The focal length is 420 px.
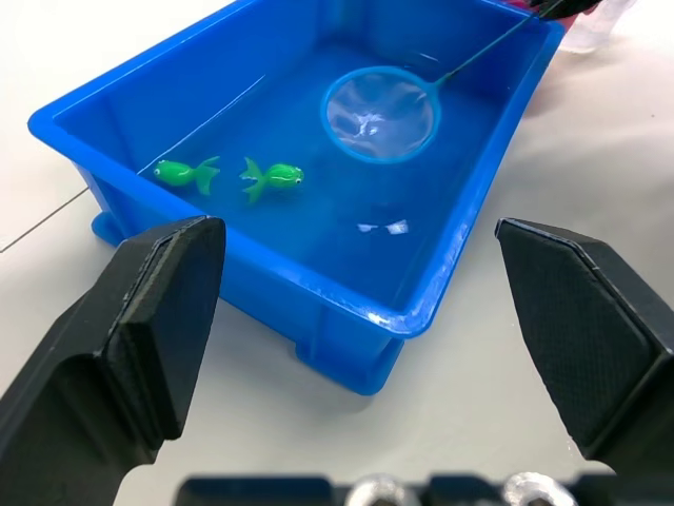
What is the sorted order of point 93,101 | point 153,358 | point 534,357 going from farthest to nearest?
point 93,101 > point 534,357 > point 153,358

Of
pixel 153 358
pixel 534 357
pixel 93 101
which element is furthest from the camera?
pixel 93 101

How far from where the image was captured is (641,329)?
0.189 ft

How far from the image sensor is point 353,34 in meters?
0.353

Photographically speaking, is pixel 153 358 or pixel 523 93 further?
pixel 523 93

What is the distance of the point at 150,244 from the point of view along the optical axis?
7.1 centimetres

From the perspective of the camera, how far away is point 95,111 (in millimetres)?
203

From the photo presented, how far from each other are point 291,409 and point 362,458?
0.131 ft

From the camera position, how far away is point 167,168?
243 millimetres

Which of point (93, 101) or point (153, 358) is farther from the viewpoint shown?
point (93, 101)

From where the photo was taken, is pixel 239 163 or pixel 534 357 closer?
pixel 534 357

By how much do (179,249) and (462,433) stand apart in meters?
0.180

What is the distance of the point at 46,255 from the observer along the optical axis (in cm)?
23.6

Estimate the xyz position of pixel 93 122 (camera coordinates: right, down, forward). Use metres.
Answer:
(-0.120, -0.065, 0.205)

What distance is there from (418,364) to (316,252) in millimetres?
83

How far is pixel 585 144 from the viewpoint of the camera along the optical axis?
1.177 feet

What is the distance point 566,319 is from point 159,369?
0.068 m

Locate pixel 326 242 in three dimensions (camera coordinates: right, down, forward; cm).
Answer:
(-0.5, -0.6, 24.1)

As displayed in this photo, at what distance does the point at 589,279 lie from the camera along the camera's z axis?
6.6 cm

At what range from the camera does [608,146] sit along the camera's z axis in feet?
1.185

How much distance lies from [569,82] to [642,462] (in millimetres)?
452

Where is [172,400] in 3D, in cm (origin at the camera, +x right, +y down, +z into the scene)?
(-2.6, 2.3, 6.5)
